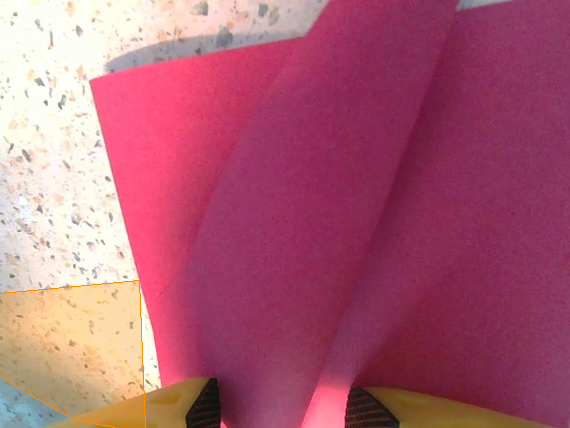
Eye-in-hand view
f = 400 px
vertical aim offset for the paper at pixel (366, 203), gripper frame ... Up 2 inches
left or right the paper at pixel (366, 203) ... Right
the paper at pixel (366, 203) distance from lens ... 3 inches
